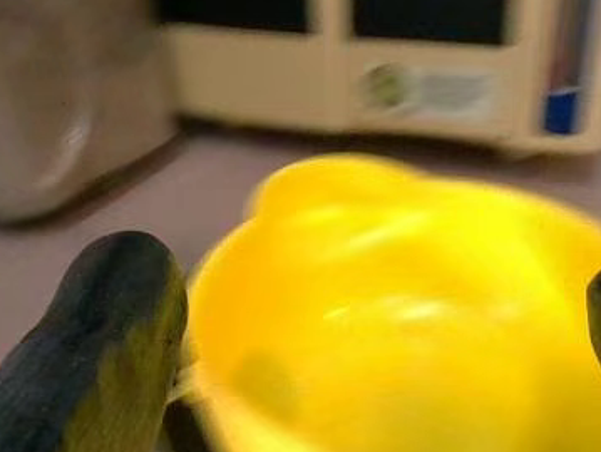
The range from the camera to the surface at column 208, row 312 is 15.9 centimeters.
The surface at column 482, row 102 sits 28.8 centimeters from the camera.
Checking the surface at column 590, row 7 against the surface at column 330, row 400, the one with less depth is the surface at column 330, row 400.
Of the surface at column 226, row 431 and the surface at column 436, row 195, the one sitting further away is the surface at column 436, row 195.
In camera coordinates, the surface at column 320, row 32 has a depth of 30.0 centimeters.
